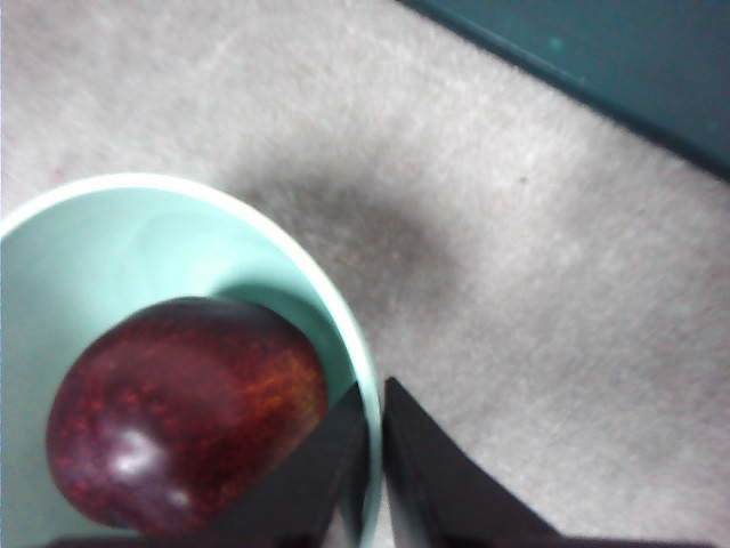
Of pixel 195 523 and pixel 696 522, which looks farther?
pixel 696 522

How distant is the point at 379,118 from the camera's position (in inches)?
6.59

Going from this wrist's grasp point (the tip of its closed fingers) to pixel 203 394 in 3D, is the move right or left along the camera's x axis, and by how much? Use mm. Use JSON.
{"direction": "left", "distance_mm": 37}

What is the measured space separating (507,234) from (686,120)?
0.189ft

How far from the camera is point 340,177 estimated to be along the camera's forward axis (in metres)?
0.17

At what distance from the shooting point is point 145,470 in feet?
0.33

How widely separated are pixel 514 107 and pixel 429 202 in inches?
1.53

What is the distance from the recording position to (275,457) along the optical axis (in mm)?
115

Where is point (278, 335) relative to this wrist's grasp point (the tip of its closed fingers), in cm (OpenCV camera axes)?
(-2.5, -1.4, 0.8)

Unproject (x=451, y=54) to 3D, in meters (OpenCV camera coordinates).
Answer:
(0.024, -0.069, 0.164)

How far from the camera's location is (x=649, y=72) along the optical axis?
149mm

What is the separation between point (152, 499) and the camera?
4.00 inches

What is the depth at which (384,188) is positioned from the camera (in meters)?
0.17

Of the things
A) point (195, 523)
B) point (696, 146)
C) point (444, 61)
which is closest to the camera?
point (195, 523)

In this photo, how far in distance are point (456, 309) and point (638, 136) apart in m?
0.07

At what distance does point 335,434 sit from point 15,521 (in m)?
0.10

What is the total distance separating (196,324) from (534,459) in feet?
0.34

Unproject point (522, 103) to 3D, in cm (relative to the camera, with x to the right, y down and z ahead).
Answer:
(4.6, -5.2, 15.9)

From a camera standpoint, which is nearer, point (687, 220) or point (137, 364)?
point (137, 364)

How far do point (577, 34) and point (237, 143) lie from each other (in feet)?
0.37

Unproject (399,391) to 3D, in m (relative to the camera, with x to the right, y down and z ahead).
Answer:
(0.006, 0.026, 0.112)

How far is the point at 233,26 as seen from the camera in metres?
0.18

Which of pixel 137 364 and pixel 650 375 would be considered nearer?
pixel 137 364

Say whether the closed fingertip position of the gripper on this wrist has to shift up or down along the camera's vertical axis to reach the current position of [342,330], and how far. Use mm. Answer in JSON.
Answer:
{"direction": "up", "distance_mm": 18}

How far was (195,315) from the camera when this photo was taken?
0.404 feet

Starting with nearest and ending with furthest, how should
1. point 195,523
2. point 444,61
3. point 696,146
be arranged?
point 195,523 → point 696,146 → point 444,61

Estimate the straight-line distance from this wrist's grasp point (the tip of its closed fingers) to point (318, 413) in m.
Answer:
0.02
